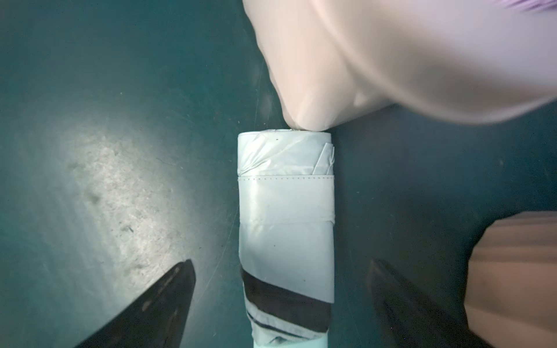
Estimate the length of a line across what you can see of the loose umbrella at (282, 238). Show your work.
Real size ≈ 6.7 cm
Edges: (238, 239), (333, 238)
Size in pixels = sqrt((333 - 238)^2 + (239 - 238)^2) = 95 px
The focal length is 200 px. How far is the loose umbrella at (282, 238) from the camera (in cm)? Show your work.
Depth = focal length * real size / size in pixels = 200 * 6.7 / 95 = 14.1 cm
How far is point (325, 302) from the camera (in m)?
0.131
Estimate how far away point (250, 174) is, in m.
0.136
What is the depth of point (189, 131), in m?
0.159
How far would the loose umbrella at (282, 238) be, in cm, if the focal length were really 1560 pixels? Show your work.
Depth = focal length * real size / size in pixels = 1560 * 6.7 / 95 = 110.0 cm
